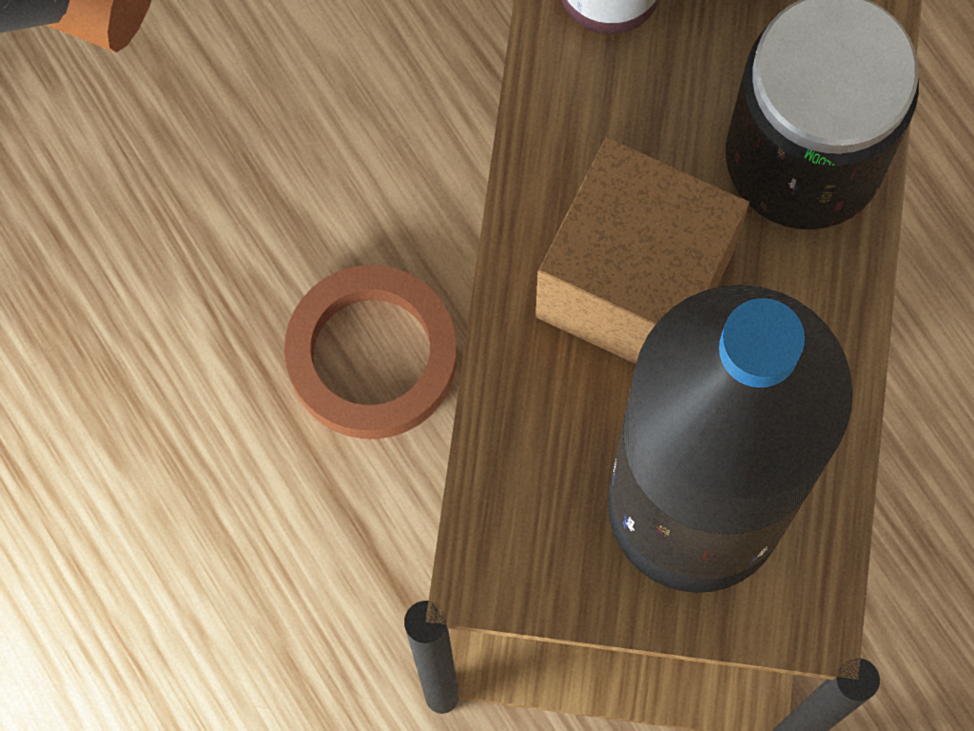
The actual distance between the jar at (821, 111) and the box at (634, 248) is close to 0.11 meters.
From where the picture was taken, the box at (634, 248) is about 1.10 meters away.
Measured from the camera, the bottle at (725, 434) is 0.89 meters away.
